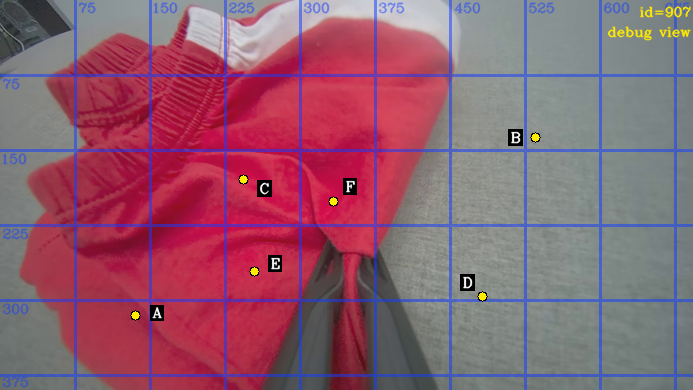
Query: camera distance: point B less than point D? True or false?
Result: False
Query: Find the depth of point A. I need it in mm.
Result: Around 100 millimetres
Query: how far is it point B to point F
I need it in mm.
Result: Around 96 millimetres
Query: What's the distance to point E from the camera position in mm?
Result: Around 102 millimetres
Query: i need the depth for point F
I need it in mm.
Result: Around 105 millimetres
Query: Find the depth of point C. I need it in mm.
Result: Around 119 millimetres
